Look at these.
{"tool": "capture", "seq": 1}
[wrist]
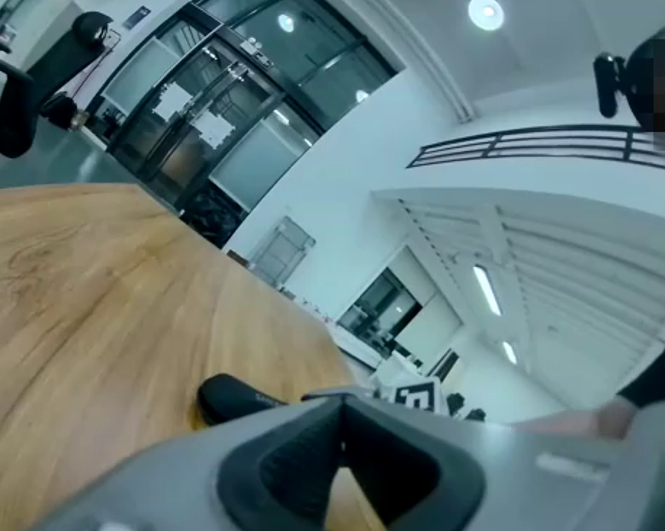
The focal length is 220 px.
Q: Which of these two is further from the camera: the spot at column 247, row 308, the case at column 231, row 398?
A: the spot at column 247, row 308
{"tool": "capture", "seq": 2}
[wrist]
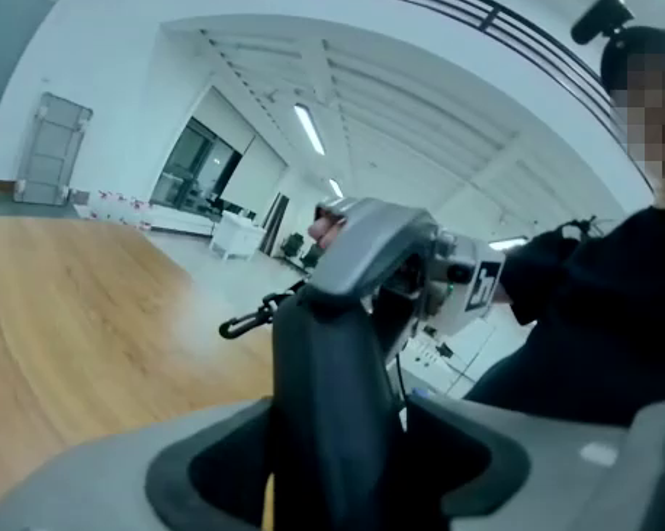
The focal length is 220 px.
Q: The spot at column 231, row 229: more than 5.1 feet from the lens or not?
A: yes
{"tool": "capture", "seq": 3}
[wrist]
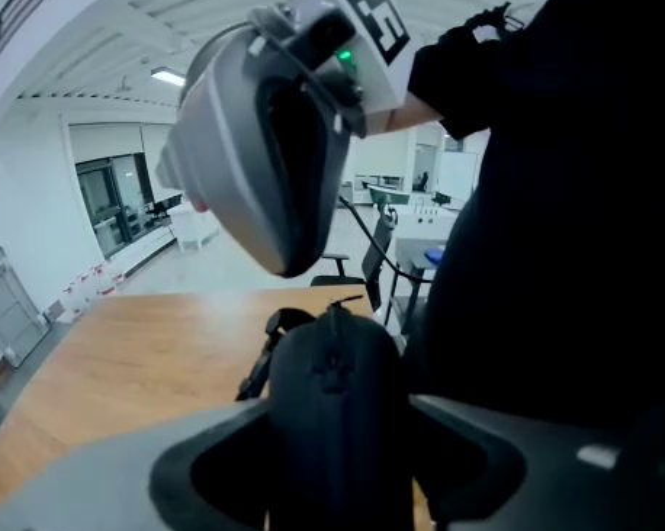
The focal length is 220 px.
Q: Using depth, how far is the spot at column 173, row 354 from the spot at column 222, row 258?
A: roughly 10 feet
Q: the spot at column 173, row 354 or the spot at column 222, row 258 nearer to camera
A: the spot at column 173, row 354
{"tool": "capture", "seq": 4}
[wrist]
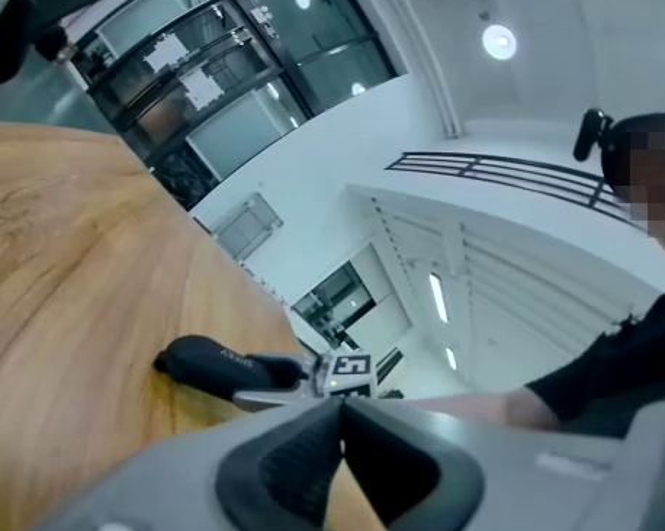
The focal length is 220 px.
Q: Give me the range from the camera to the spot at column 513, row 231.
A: roughly 4 feet
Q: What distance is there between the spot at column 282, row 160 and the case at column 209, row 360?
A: roughly 10 feet
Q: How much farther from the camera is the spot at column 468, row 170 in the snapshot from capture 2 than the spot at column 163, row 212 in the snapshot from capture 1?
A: 5 feet
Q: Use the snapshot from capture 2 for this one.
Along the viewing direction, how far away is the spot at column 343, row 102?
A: roughly 7 feet
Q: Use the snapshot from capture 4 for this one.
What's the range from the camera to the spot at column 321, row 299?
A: roughly 15 feet
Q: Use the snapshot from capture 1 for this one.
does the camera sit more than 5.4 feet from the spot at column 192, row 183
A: yes
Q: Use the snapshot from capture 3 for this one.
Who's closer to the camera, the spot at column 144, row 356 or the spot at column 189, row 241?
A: the spot at column 144, row 356
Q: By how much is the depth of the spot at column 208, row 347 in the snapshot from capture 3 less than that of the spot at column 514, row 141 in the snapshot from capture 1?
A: 5 feet
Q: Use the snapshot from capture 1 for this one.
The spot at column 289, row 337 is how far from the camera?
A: roughly 2 feet
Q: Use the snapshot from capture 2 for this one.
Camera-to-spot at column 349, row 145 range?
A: roughly 10 feet
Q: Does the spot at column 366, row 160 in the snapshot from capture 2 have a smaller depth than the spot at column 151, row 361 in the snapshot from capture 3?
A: no
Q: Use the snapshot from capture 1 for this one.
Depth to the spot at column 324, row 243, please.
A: roughly 11 feet
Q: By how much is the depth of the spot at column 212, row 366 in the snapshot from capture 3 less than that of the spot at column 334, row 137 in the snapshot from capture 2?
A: 9 feet
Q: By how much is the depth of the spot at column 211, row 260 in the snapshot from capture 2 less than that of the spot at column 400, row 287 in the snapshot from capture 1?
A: 4 feet
